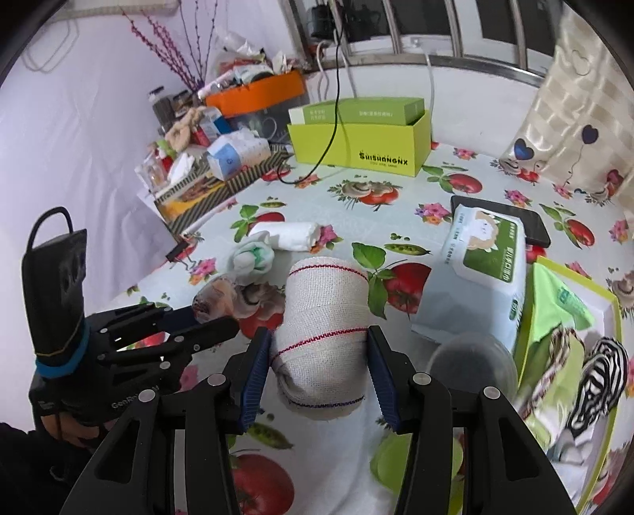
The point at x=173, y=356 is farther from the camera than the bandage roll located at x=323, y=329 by 2.5 cm.
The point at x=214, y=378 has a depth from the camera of 7.6 cm.
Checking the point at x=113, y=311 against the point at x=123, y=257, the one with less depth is the point at x=113, y=311.
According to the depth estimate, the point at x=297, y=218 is 37.0 cm from the camera.
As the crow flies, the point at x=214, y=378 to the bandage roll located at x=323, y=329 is 5.0 cm.
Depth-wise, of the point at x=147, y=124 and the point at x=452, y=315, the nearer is the point at x=452, y=315.
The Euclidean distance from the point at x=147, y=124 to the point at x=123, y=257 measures 62.6 cm.
